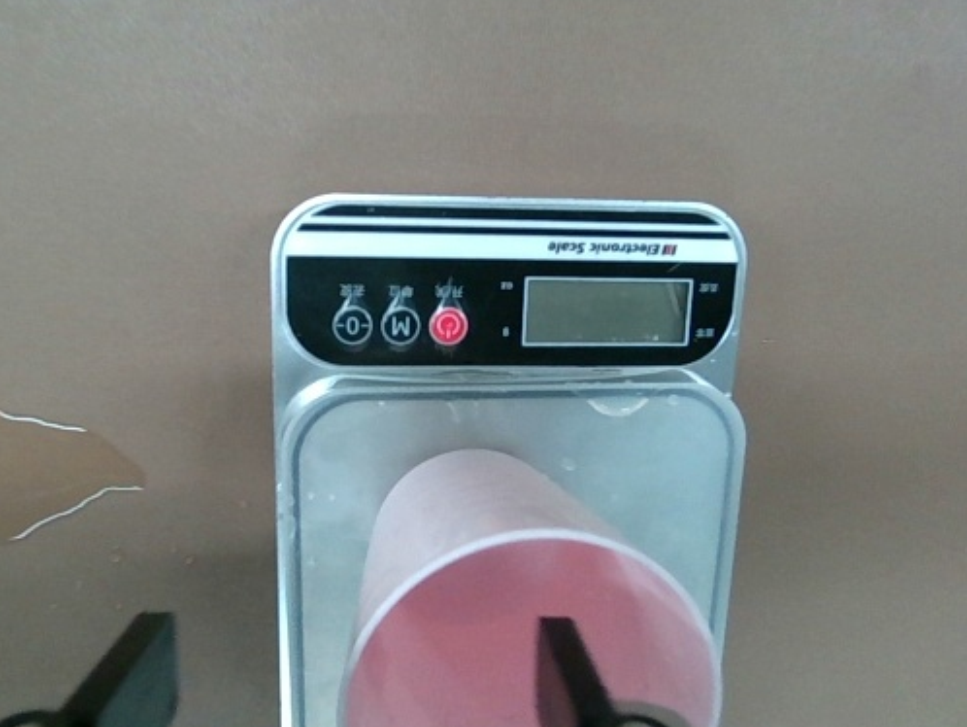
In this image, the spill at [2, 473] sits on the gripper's left.
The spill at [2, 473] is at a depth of 24 centimetres.
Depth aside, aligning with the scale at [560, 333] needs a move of 6 centimetres right and 6 centimetres up.
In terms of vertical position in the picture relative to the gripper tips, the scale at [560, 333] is further up.
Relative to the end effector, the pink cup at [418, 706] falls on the right.
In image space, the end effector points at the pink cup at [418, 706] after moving down.
